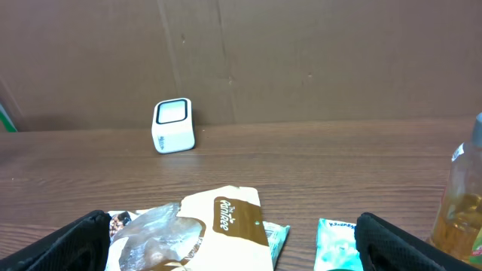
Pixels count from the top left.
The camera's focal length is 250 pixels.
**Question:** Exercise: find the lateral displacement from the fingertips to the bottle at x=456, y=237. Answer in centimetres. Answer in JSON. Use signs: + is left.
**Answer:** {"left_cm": -19.8}

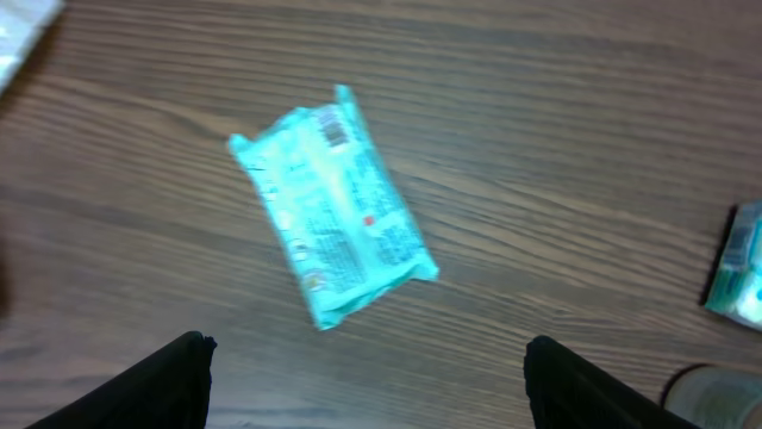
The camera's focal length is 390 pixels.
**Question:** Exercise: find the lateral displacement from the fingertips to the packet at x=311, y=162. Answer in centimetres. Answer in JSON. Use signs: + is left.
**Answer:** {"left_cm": 4.0}

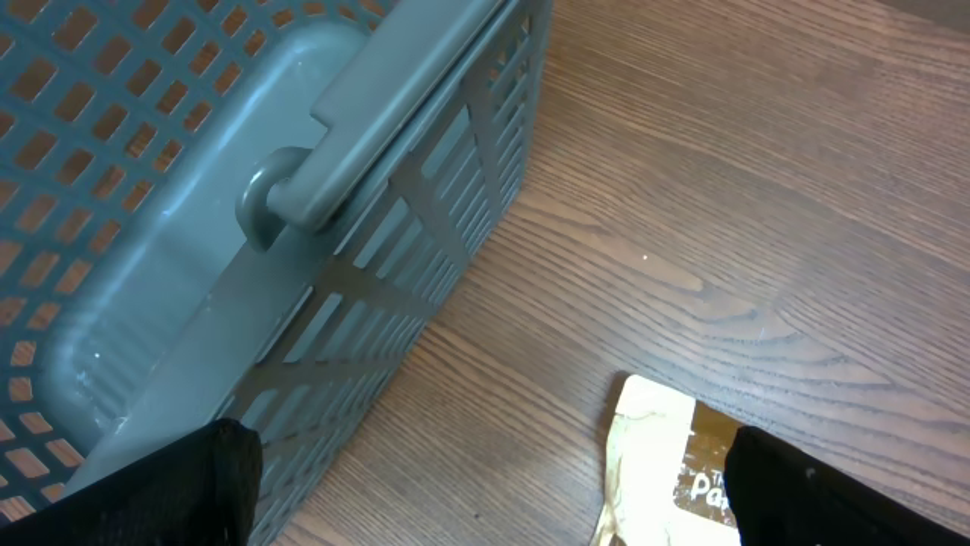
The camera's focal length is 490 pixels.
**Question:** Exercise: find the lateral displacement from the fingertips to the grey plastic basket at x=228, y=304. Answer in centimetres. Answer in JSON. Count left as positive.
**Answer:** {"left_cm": 4.9}

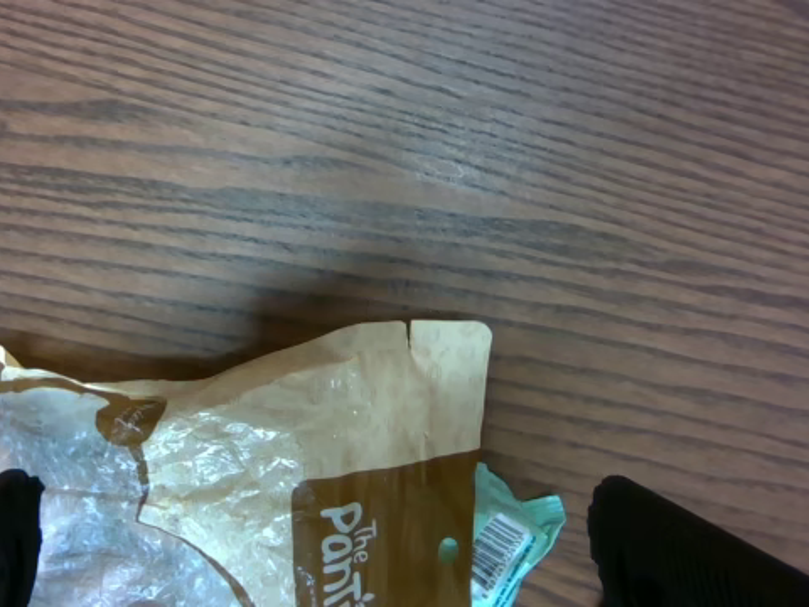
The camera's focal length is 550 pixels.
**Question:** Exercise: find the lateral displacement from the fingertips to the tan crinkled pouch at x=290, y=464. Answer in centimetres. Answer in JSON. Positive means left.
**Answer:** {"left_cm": 1.1}

